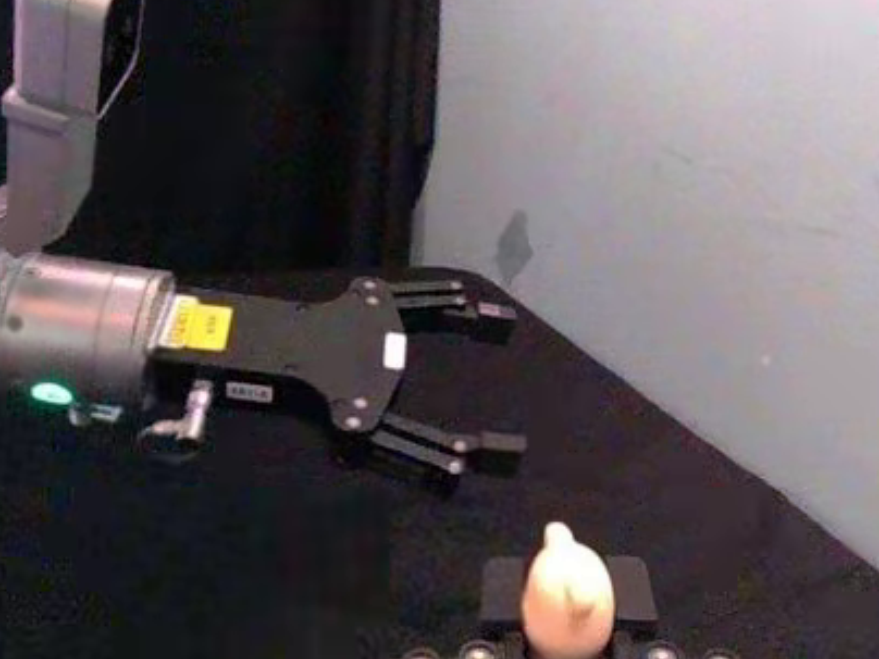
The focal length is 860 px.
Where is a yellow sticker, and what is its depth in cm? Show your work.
Position in the image: (196, 325)
Endpoints: (170, 320), (227, 332)
Span in the image = √((227 - 170)² + (332 - 320)²) = 58 px
Real span ≈ 2.3 cm
Depth = focal length × real span / span in the image = 860 × 2.3 / 58 = 34.1 cm
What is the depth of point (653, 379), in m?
0.66
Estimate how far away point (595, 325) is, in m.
0.72
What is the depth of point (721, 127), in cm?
57.4
